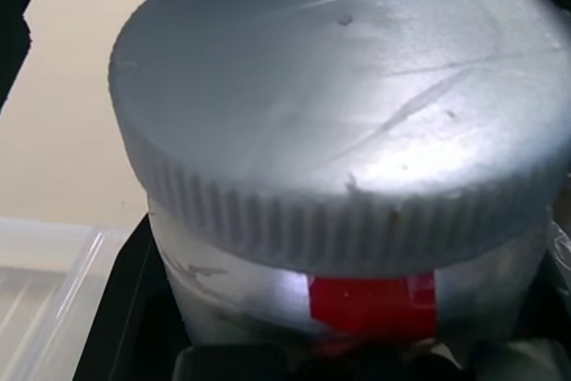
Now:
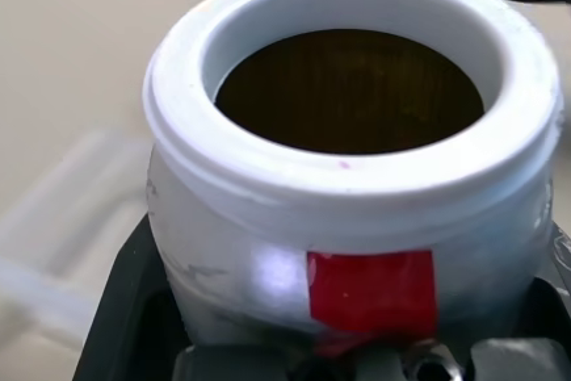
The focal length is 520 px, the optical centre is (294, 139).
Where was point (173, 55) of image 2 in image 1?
moved
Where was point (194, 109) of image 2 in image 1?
moved
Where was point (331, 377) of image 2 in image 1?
on the gripper
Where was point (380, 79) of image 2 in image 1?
moved
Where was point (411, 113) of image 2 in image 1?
moved
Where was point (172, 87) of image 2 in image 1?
moved
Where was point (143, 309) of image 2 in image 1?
on the gripper
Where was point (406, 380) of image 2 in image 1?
on the gripper
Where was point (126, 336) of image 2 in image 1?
on the gripper
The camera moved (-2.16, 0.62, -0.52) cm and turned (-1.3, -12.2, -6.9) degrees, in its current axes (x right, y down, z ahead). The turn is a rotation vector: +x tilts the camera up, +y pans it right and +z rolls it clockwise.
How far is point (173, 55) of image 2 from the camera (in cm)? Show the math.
Match in image 1: it moved, so can't triangulate
Depth by eye ≈ 7.1 cm
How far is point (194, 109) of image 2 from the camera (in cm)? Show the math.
Match in image 1: it moved, so can't triangulate
Depth by eye ≈ 6.2 cm
